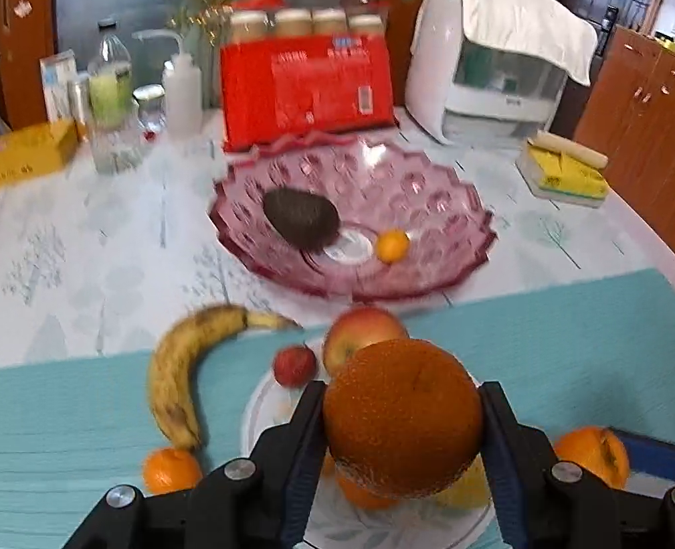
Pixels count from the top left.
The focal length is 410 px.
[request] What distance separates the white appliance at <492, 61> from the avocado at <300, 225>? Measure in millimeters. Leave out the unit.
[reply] 429
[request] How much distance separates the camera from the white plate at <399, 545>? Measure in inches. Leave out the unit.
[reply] 9.0
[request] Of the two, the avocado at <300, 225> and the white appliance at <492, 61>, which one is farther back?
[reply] white appliance
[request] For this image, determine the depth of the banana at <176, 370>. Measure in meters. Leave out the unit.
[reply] 0.282
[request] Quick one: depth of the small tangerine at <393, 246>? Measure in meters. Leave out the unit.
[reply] 0.409
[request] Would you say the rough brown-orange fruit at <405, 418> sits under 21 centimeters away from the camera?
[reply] Yes.
